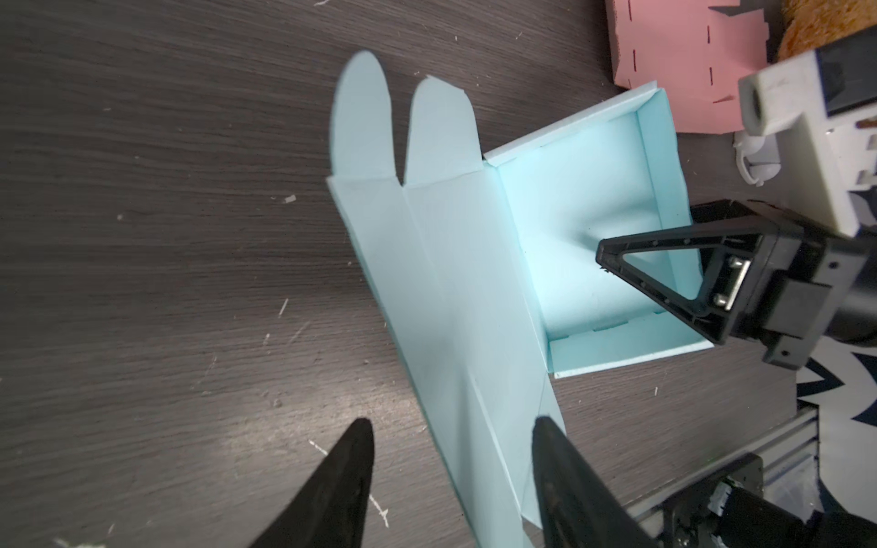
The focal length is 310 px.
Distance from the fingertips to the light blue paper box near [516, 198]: 6.9 inches.
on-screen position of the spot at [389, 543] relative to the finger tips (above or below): Below.
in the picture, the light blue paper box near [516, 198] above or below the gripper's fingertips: Above.
